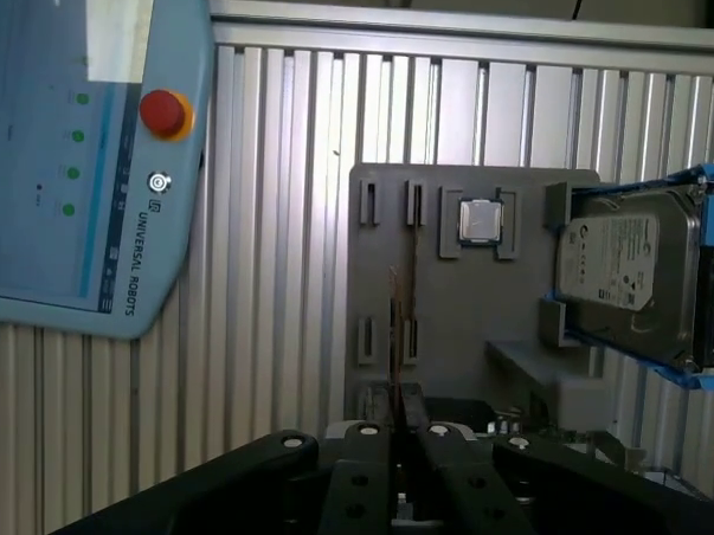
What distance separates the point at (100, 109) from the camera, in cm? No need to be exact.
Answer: The depth is 35 cm.
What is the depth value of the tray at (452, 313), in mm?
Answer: About 388 mm.
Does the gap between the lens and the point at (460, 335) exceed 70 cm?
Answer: No
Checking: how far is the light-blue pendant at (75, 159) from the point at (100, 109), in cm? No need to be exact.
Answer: ~4 cm
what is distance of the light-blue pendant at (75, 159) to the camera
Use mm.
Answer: 351 mm from the camera.
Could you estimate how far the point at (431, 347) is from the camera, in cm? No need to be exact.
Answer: Approximately 39 cm.
